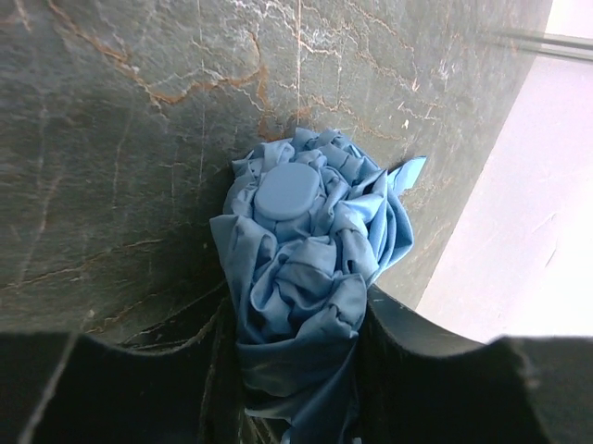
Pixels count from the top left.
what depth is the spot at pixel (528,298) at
about 64.3 cm

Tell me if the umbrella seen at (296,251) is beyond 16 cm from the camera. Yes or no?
no

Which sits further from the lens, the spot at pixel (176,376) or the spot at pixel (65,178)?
the spot at pixel (65,178)

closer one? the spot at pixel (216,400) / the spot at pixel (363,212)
the spot at pixel (216,400)

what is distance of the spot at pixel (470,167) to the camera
about 53.9 cm

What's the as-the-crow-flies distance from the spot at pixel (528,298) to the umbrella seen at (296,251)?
about 69.6 cm

